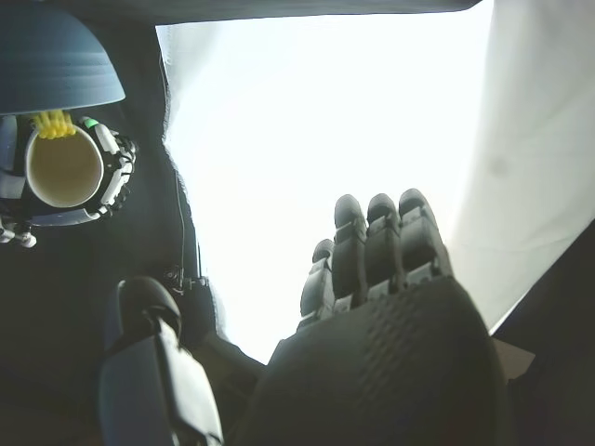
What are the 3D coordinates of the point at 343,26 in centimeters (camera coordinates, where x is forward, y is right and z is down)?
(28.0, 2.6, -19.5)

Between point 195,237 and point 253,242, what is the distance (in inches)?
5.61

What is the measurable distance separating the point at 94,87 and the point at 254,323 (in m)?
0.537

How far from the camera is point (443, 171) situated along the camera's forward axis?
267mm

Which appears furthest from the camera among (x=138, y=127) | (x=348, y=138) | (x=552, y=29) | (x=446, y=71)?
(x=138, y=127)

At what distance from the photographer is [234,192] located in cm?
47.4

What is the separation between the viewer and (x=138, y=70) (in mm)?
437

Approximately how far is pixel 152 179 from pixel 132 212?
0.105 meters

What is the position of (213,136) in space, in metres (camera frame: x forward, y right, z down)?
(0.439, -0.156, -0.136)

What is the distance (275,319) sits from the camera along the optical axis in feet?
1.913

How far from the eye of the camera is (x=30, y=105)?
0.174 m

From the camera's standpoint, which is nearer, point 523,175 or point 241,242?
point 523,175

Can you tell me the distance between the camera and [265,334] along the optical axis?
2.062ft

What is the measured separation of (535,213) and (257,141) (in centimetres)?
32.7

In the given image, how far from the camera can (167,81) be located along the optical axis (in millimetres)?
439

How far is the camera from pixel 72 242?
2.020ft

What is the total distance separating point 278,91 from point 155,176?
308 millimetres

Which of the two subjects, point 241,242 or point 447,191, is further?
point 241,242

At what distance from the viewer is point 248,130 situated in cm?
40.2

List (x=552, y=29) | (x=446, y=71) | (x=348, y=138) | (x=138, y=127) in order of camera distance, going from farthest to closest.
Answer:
(x=138, y=127)
(x=348, y=138)
(x=446, y=71)
(x=552, y=29)

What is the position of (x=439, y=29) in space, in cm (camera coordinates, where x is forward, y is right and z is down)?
(23.6, 10.2, -16.3)

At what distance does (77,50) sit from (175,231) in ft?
1.346
